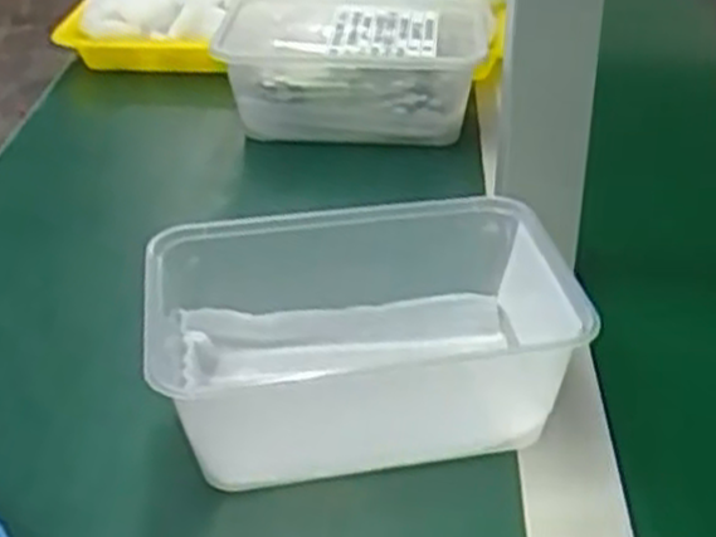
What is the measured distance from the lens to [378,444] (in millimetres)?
387

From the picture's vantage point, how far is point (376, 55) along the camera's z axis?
1.986 feet

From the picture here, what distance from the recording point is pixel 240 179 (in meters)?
0.596

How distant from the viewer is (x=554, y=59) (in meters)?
0.358

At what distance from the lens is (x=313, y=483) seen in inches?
15.77

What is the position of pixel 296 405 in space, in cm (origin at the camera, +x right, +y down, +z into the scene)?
(-2.2, 4.9, 36.4)

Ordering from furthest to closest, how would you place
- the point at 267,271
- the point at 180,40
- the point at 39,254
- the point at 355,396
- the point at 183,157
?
1. the point at 180,40
2. the point at 183,157
3. the point at 39,254
4. the point at 267,271
5. the point at 355,396

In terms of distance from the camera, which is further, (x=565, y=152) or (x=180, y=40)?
(x=180, y=40)

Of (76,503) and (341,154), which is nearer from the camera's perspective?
(76,503)

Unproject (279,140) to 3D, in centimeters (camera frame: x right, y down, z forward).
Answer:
(-4.9, -8.0, 63.1)

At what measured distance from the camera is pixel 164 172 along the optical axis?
0.611 meters

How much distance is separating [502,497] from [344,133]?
30.0 cm

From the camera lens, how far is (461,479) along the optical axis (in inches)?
15.73

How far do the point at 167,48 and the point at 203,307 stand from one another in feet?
1.012

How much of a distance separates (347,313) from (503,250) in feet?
0.257

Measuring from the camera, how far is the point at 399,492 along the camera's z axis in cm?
39.8

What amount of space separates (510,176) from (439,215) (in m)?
0.063

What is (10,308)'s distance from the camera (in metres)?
0.508

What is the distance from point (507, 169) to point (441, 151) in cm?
14.8

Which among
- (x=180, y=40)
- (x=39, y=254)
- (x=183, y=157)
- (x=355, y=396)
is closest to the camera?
(x=355, y=396)

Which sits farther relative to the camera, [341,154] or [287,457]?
[341,154]

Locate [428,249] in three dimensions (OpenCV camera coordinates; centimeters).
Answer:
(3.2, -0.9, 45.9)

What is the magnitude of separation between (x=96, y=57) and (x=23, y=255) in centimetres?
23.6
